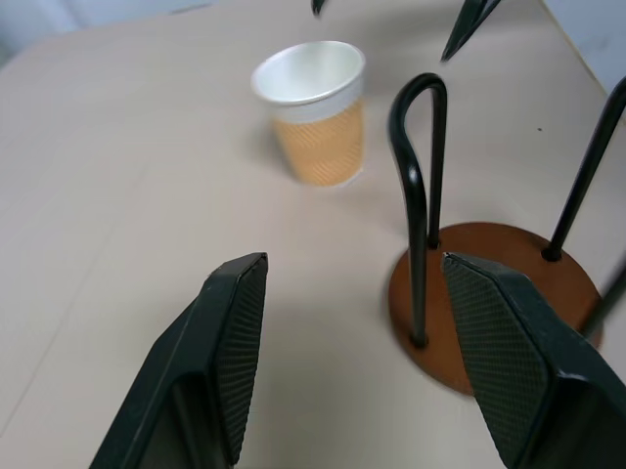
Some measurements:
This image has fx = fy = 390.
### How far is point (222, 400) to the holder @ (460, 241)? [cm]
About 19.9 cm, straight-line.

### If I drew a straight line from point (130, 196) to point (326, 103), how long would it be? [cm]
Around 20.0 cm, point to point.

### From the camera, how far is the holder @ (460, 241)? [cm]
23.3 cm or so.

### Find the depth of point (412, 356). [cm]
I'd say 19.9 cm.

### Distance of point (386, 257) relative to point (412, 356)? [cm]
They're about 6.5 cm apart.

